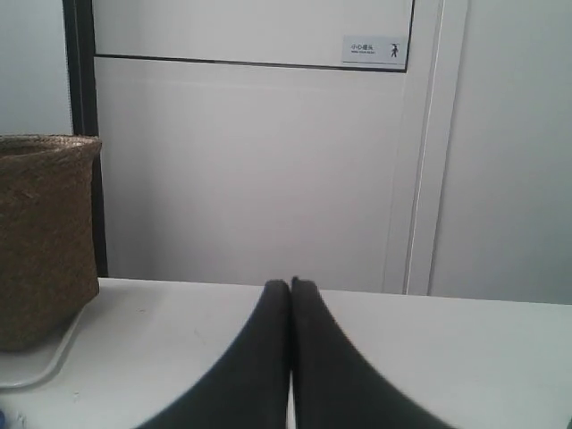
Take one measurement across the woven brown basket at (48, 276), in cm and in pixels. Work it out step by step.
Physical size ≈ 29.1 cm
Opposite edges: (50, 136), (50, 331)
Size in the image = 331 − 136 = 195 px
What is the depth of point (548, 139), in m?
1.060
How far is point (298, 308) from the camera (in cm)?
9.8
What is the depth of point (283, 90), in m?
1.127
